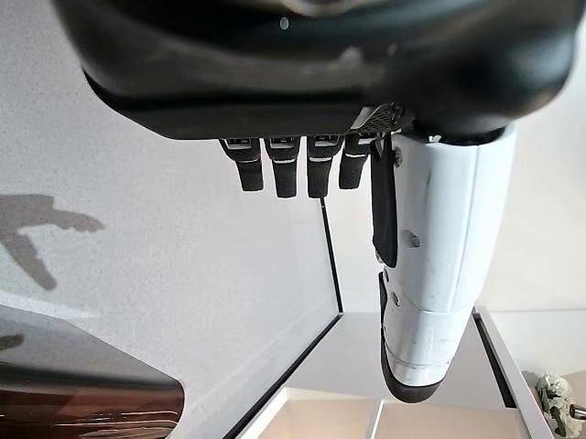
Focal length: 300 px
Q1. Now determine: point (349,401) or point (99,139), which is farther from the camera?
1: point (349,401)
2: point (99,139)
A1. 1

Q2. Which sits further from the lens, point (130,148) or point (259,354)?
1: point (259,354)
2: point (130,148)
A2. 1

Q3. Estimate the distance from the camera to point (97,174).
1: 69 in
2: 21 in
3: 125 in
4: 38 in
A3. 2

Q4. i need the depth for point (157,194)
1: 12 in
2: 6 in
3: 3 in
4: 25 in
A4. 4

Q5. Quick one: depth of point (37,147)?
1: 6 in
2: 18 in
3: 10 in
4: 3 in
A5. 2

Q6. What's the length of the vector from point (259,354) to point (349,401)?
1: 39 in
2: 11 in
3: 26 in
4: 17 in
A6. 2

Q7. From point (130,148), how far is point (97,174)?
1: 4 in
2: 1 in
3: 2 in
A7. 1

